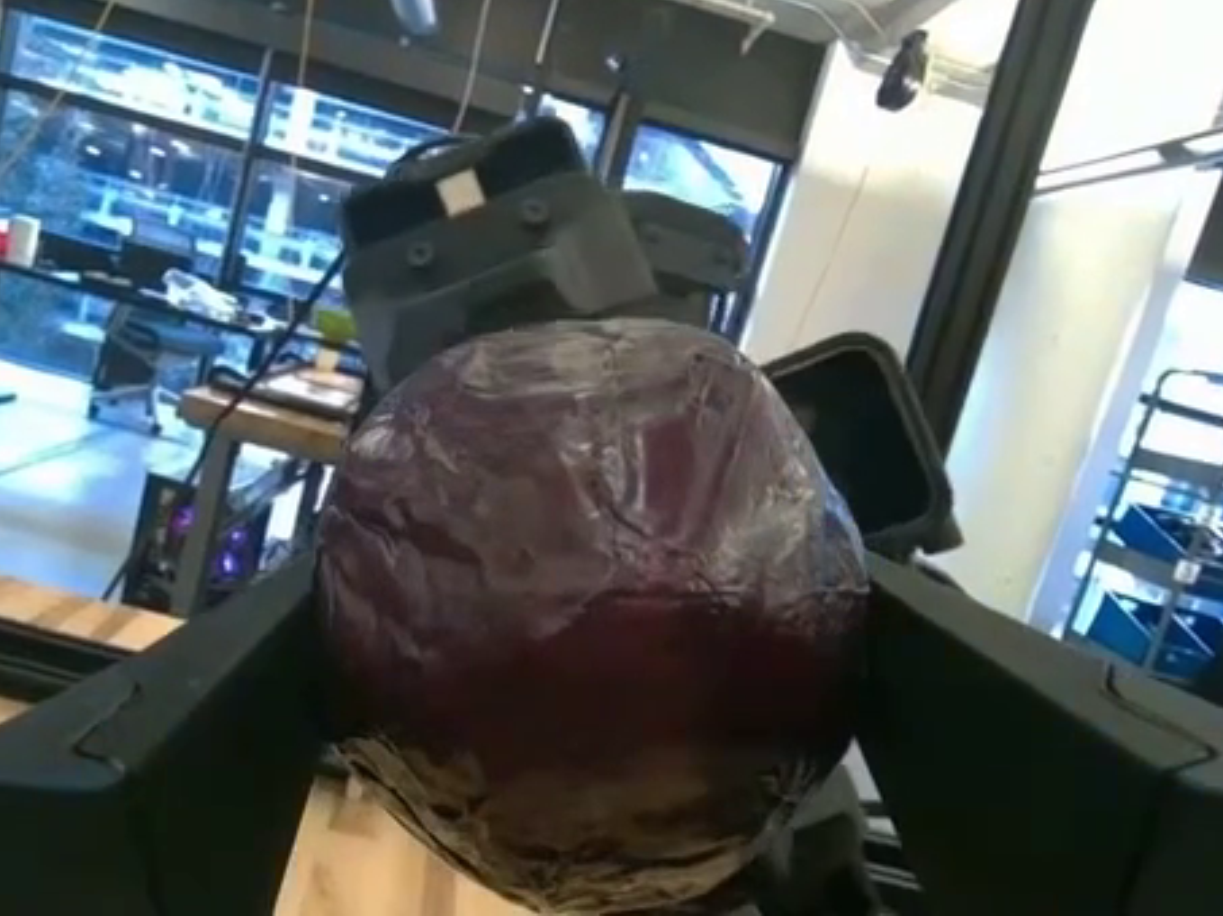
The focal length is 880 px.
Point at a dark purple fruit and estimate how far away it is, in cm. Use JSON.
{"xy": [595, 579], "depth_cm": 7.7}
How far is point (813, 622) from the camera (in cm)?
8.3
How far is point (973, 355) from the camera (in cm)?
59.2
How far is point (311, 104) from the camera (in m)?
4.203
